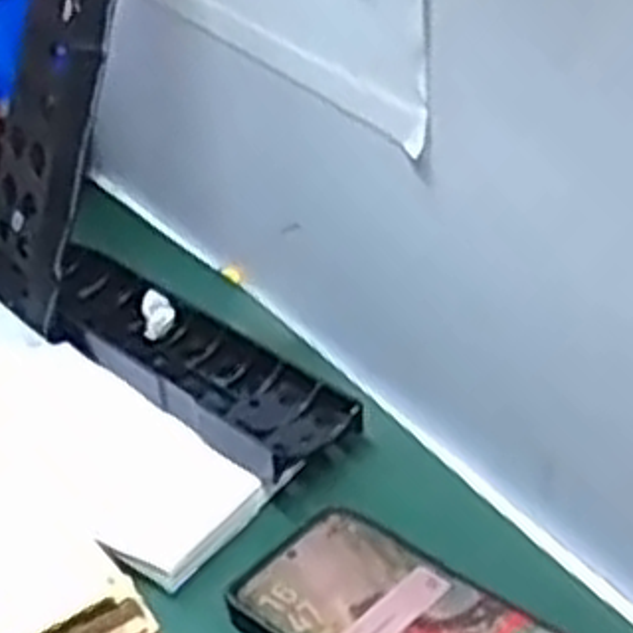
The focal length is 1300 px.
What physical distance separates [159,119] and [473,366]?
28.2cm

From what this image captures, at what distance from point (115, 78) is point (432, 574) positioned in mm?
392

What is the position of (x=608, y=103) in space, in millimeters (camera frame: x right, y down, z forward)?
(94, -68, 440)

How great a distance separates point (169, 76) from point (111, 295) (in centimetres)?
12.6

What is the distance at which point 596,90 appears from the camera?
44.3 cm

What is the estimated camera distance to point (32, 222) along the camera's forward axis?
2.202 feet

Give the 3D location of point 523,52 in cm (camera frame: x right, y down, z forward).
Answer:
(7.1, -9.1, 46.8)

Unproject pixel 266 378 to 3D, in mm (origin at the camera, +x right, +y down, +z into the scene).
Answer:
(-25, 31, 647)

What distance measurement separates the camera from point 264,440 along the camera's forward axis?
60.8 centimetres

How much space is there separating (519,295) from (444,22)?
4.28 inches

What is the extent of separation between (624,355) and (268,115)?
0.807ft

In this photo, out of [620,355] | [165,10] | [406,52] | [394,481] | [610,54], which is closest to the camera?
[610,54]

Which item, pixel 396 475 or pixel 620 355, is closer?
pixel 620 355

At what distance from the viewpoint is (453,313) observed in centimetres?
57.6

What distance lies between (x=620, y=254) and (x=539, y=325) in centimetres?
6.5

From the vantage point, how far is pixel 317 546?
0.564 m

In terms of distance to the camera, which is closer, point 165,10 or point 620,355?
point 620,355

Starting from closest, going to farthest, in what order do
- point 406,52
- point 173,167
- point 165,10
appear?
1. point 406,52
2. point 165,10
3. point 173,167

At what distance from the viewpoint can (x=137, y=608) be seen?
0.447 meters

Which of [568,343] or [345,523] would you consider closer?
[568,343]

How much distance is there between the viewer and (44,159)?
2.180 ft

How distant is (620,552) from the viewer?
0.540 metres

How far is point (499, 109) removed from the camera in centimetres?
49.2
